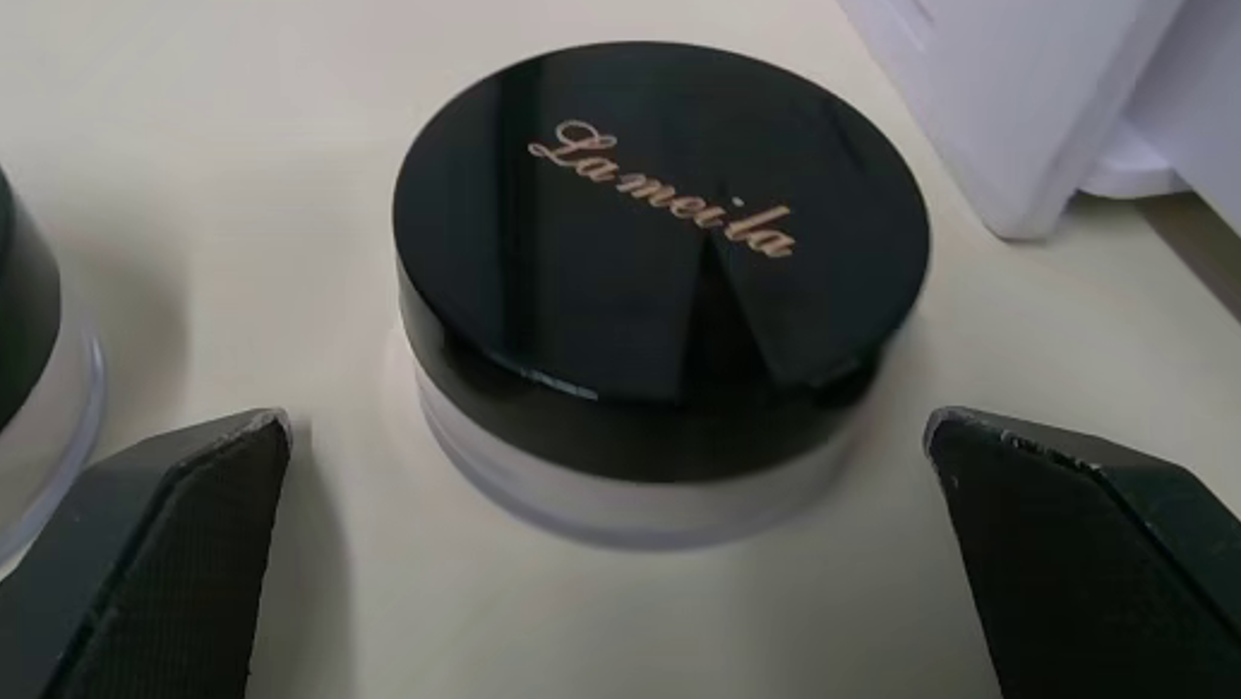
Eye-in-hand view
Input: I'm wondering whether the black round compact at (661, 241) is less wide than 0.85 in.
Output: no
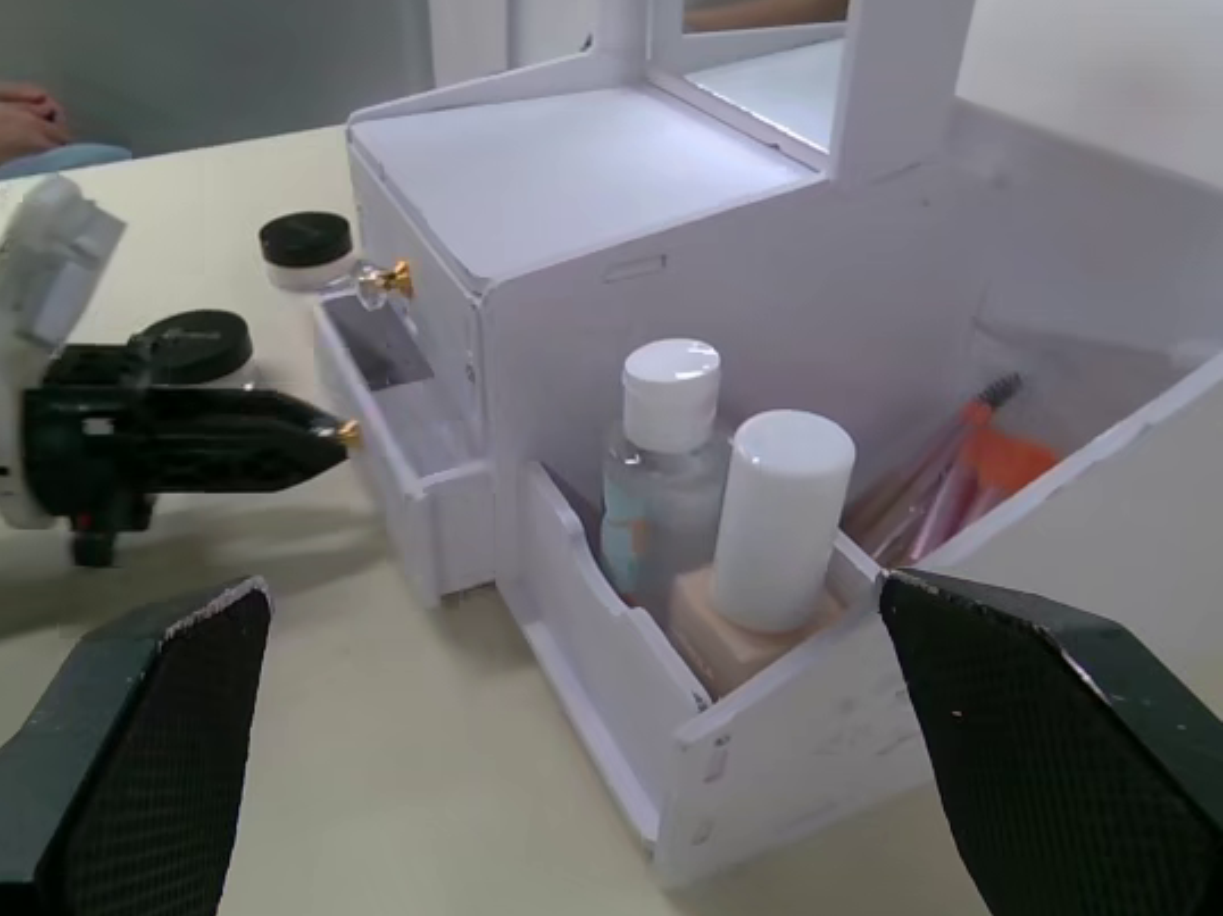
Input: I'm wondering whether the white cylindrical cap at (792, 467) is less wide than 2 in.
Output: yes
